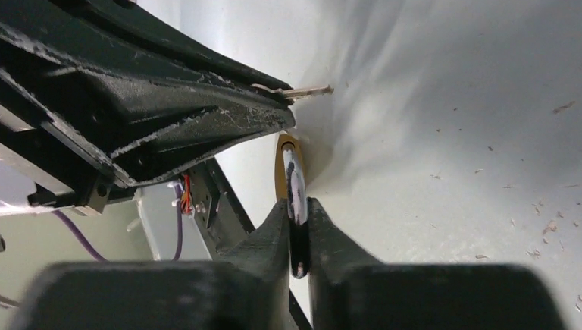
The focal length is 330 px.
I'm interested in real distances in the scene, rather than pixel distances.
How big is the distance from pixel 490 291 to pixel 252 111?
4.74 inches

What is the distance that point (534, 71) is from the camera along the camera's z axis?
10.0 centimetres

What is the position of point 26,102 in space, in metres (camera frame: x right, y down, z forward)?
(-0.088, -0.021, 0.111)

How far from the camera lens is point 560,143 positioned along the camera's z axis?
0.098 m

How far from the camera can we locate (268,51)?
0.225 metres

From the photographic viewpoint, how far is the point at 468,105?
119 millimetres

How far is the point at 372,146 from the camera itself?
0.534 feet

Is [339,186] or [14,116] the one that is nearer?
[14,116]

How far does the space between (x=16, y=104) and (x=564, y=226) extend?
18.2cm

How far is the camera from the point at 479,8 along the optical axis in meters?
0.110

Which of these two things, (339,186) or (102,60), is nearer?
(102,60)

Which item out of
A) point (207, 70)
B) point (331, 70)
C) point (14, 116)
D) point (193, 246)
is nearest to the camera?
point (14, 116)

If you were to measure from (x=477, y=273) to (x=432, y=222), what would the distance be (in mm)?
117

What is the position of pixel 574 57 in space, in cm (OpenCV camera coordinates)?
(8.2, -3.1, 9.1)

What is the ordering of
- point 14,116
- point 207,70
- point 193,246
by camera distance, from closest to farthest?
point 14,116, point 207,70, point 193,246

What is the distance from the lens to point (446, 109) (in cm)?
12.7

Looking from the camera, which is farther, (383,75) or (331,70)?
(331,70)

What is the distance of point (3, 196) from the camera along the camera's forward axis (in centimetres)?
31.8

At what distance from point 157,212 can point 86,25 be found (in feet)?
2.103

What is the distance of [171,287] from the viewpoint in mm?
34

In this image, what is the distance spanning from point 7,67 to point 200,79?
58 mm

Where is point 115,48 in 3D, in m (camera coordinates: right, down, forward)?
(-0.061, -0.041, 0.114)
